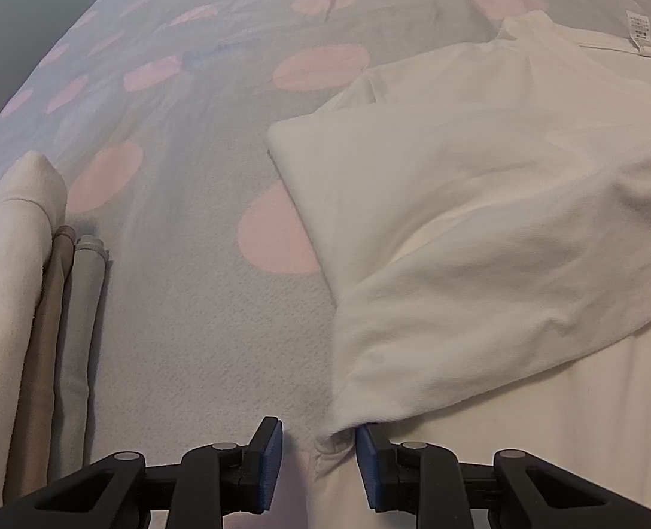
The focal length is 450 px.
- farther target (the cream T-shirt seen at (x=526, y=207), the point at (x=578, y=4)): point at (x=578, y=4)
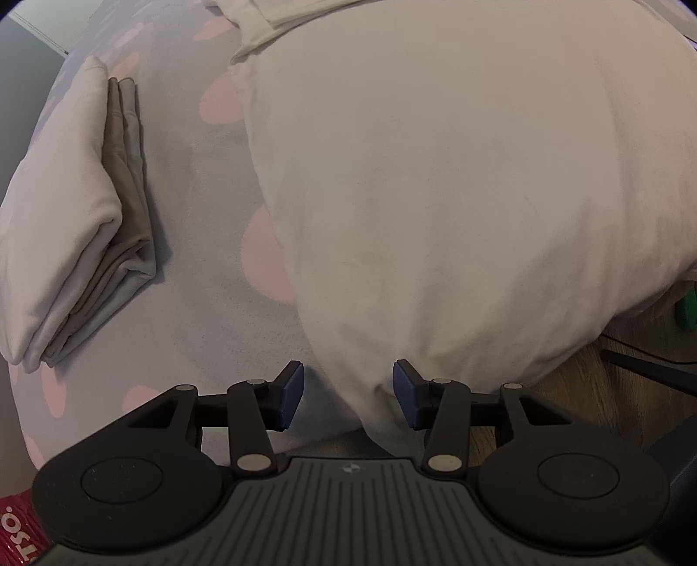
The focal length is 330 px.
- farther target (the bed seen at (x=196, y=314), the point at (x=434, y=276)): bed seen at (x=196, y=314)
